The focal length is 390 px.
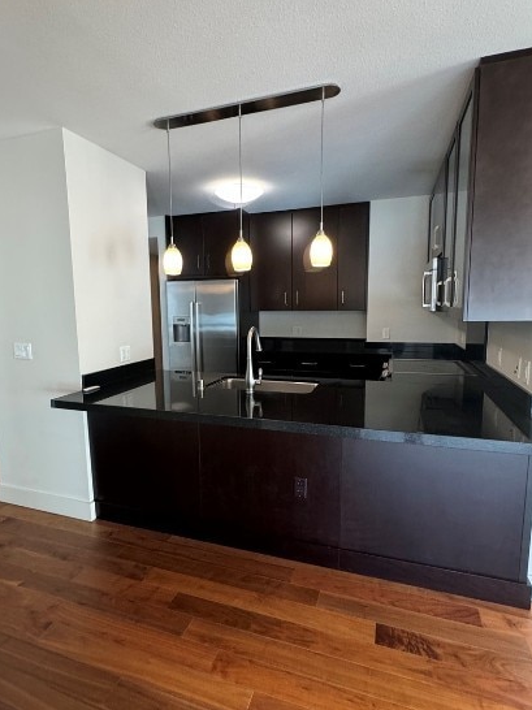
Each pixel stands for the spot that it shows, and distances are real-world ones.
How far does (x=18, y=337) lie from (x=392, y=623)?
109 inches

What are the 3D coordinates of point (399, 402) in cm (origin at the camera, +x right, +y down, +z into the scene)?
(73, 26, 220)

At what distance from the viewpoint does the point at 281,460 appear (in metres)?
2.14

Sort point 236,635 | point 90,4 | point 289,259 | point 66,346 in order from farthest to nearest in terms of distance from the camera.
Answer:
point 289,259 > point 66,346 > point 236,635 > point 90,4

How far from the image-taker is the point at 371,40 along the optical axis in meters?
1.60

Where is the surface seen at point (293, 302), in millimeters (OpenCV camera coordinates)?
(283, -579, 4288)

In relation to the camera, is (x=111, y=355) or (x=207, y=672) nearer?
(x=207, y=672)

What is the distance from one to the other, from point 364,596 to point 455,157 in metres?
2.46

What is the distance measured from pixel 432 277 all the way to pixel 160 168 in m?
2.18

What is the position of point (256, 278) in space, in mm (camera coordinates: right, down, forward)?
(-119, -857, 4376)

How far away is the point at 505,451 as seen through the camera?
1617 millimetres

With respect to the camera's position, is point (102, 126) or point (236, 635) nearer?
point (236, 635)

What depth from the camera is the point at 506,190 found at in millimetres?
1803

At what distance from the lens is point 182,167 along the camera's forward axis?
2.92 meters

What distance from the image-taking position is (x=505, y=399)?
2.23 metres

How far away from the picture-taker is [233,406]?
209 cm

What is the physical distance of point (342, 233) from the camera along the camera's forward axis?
13.5 ft

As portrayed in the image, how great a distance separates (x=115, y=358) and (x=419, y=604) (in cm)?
234

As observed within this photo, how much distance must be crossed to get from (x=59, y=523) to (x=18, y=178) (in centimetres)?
229

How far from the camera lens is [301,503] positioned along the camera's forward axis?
214 centimetres

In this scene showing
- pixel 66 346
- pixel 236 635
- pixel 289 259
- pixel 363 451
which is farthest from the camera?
pixel 289 259

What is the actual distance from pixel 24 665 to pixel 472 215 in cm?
274
